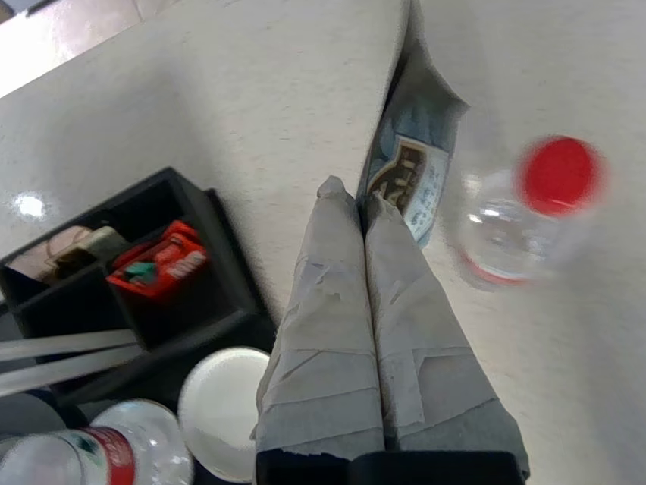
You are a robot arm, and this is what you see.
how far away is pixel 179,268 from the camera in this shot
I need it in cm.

41.3

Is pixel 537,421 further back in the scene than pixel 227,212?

No

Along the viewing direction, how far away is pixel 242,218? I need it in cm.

44.0

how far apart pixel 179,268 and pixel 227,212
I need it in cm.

6.8

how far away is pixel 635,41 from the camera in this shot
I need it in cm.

42.5

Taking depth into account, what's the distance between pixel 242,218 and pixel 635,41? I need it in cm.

37.8

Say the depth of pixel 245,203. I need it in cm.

44.2

